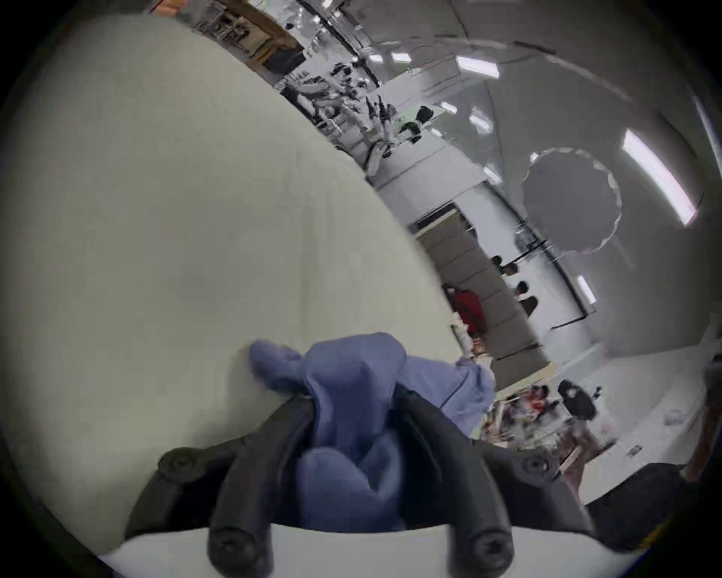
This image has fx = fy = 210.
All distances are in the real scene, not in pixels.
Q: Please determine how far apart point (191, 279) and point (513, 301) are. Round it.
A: about 126 centimeters
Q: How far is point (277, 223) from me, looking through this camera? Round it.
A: about 16 centimeters
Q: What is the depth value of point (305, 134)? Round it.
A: about 45 centimeters
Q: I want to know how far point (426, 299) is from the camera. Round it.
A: about 55 centimeters
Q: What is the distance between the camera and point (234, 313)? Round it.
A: about 9 centimeters
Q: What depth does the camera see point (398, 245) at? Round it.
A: about 62 centimeters
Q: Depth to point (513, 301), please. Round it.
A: about 96 centimeters
